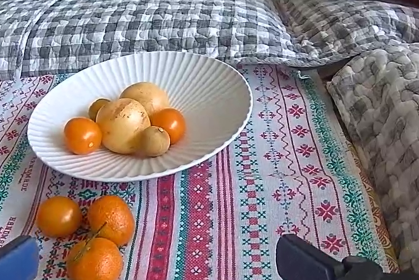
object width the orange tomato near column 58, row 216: 0.035 m
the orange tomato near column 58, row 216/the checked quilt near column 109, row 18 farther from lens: the checked quilt
